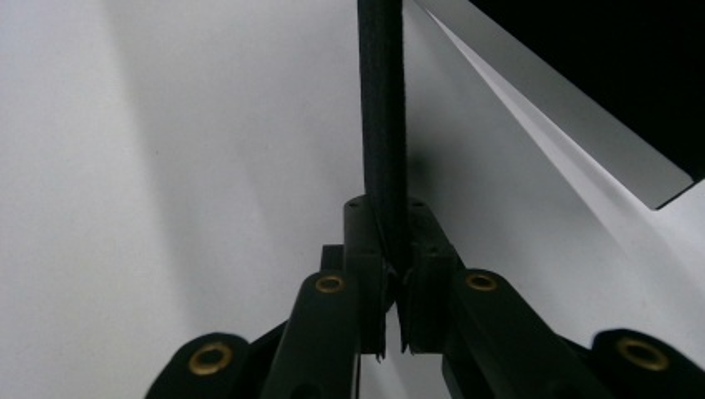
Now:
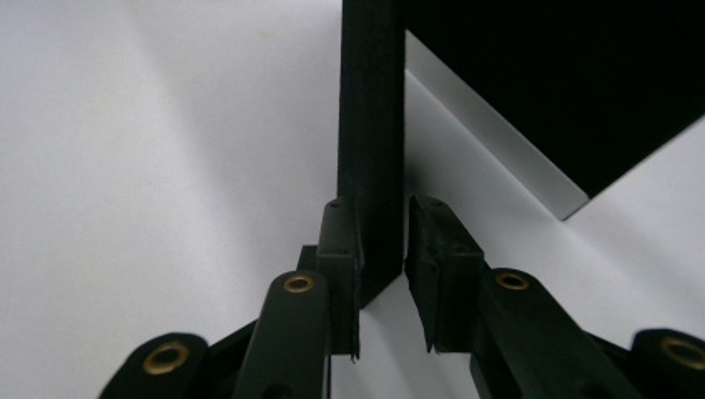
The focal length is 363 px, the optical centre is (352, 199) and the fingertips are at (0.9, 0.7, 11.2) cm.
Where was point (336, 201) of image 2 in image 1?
[356, 200]
